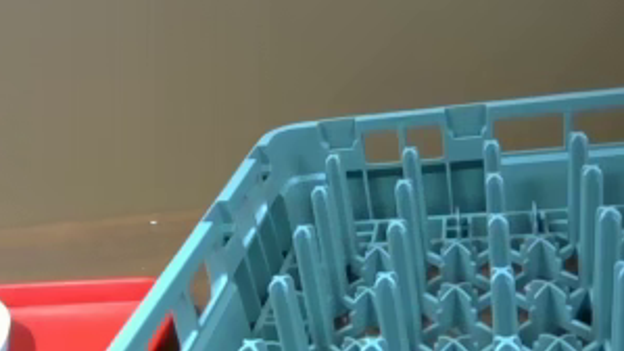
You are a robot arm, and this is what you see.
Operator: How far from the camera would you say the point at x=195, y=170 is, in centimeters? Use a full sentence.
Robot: The point at x=195, y=170 lies at roughly 64.5 centimeters from the camera.
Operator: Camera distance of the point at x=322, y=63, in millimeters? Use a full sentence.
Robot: The camera is separated from the point at x=322, y=63 by 588 millimeters.
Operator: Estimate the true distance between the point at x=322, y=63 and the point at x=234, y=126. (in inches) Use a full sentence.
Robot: The point at x=322, y=63 and the point at x=234, y=126 are 3.9 inches apart.
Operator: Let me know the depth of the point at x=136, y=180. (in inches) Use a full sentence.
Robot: The point at x=136, y=180 lies at roughly 25.9 inches from the camera.
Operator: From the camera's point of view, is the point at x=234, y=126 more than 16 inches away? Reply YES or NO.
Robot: YES
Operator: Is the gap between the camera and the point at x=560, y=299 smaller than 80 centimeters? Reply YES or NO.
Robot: YES
